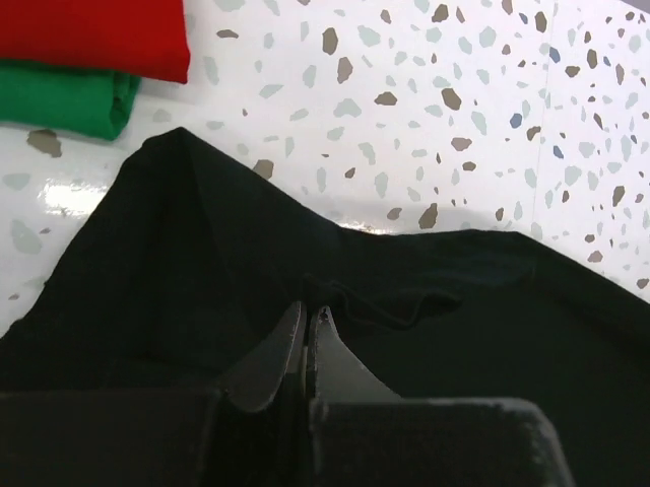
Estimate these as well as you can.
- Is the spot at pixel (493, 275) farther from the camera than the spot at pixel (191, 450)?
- yes
